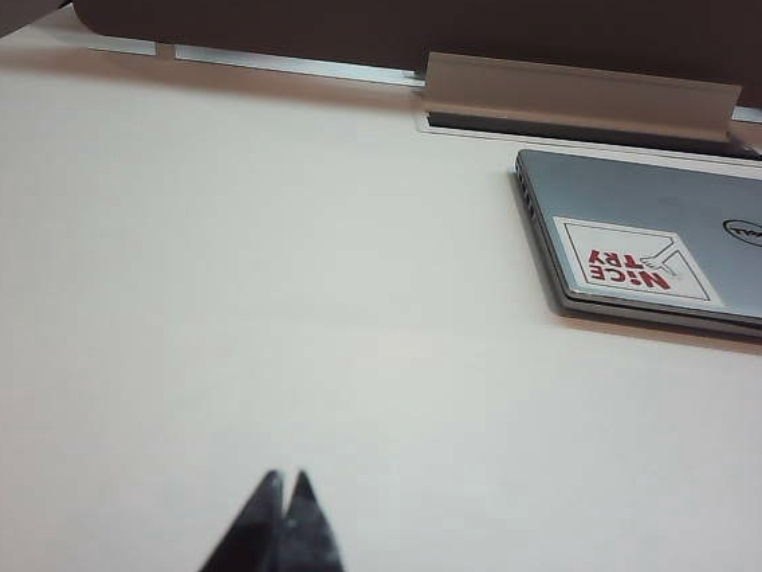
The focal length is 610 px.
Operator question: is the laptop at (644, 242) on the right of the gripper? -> Yes.
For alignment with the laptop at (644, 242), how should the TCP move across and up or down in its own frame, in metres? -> Right 0.219 metres and down 0.127 metres.
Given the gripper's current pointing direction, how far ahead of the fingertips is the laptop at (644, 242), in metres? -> 0.324 metres.
